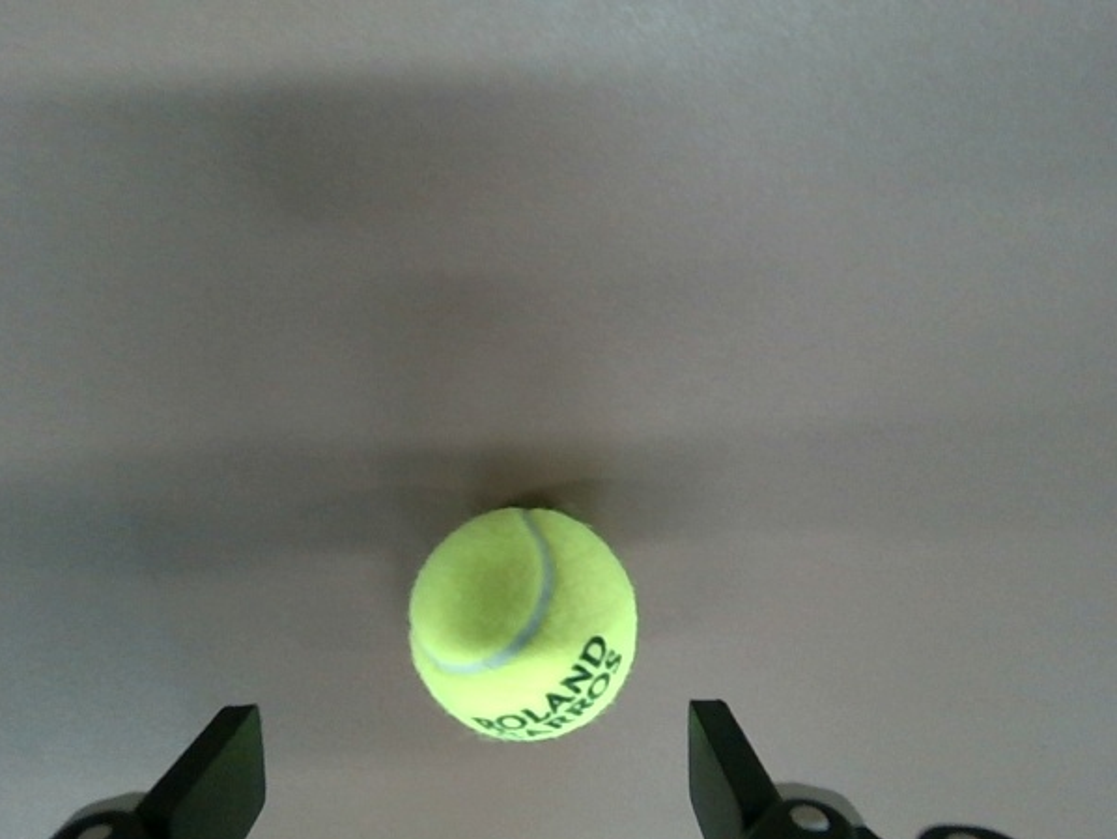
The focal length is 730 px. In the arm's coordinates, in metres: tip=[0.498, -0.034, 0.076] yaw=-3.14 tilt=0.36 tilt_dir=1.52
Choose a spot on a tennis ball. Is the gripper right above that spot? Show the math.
Tennis ball: at (522, 598)
Where the gripper would land: (482, 637)
Gap right in the image ≈ 0.010 m
Gap up in the image ≈ 0.008 m
Image right, in the arm's axes = (cos(yaw), sin(yaw)) = (cos(-3.14), sin(-3.14)) = (-1.000, -0.002)
Image up, in the arm's axes = (-sin(yaw), cos(yaw)) = (0.002, -1.000)
Move = gap right · image right + gap up · image up = 0.010 · (-1.000, -0.002) + 0.008 · (0.002, -1.000) = (-0.010, -0.008) m
Target = tip + move = (0.498, -0.034) + (-0.010, -0.008) = (0.488, -0.042) m
Distance to move = √((-0.010)² + (-0.008)²) = 0.013 m
Lined up (within 0.02 m)? 0.013 < 0.02, so yes
